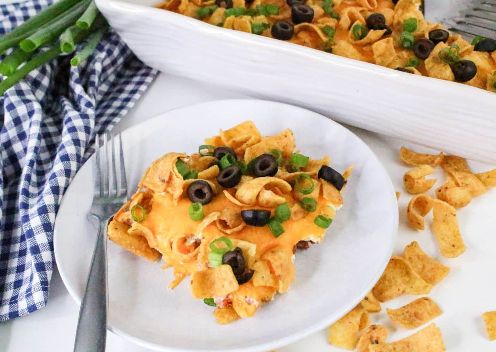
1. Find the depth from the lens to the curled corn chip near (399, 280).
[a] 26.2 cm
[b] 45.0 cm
[b]
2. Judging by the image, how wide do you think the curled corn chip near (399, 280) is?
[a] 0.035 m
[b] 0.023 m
[b]
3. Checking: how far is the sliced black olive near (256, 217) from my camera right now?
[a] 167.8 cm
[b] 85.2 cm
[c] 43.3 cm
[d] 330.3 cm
[c]
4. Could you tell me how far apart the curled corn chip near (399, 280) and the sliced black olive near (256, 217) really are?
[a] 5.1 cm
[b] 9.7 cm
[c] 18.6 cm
[b]
